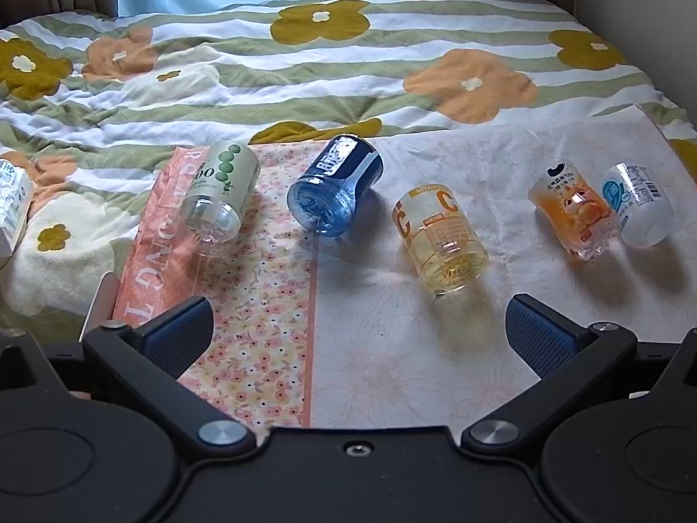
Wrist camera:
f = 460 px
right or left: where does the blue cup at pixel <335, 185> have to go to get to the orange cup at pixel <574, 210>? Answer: right
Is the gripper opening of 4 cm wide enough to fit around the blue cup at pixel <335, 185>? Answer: no
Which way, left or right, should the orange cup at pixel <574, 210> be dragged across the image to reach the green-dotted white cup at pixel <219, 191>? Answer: left
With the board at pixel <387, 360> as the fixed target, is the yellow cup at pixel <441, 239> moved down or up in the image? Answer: down
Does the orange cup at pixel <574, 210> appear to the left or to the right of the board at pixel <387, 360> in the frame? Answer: right
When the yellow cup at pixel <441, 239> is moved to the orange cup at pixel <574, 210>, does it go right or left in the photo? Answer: right
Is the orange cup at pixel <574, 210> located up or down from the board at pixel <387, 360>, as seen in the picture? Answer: up
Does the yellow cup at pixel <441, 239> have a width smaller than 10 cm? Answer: yes
